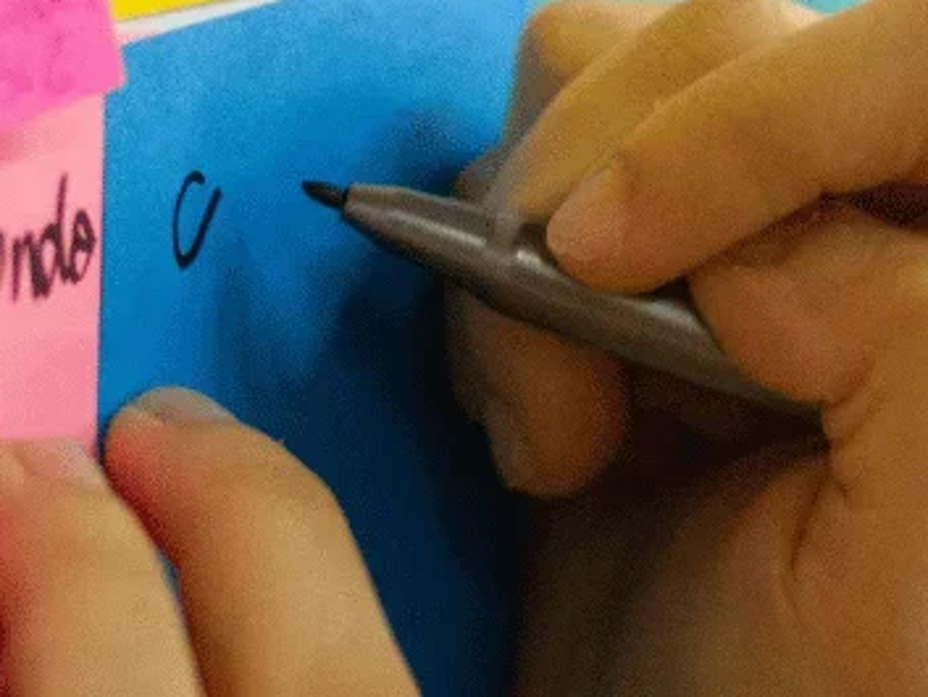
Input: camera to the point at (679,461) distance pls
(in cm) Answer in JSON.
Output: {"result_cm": 25.4}
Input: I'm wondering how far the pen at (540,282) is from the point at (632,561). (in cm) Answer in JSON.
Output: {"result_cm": 5.9}
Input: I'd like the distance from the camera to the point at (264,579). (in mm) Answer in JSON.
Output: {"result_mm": 198}
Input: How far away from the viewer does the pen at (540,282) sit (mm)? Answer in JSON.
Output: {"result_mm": 214}
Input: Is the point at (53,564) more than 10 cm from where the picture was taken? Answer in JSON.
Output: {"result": true}
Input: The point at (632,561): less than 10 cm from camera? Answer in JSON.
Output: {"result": false}
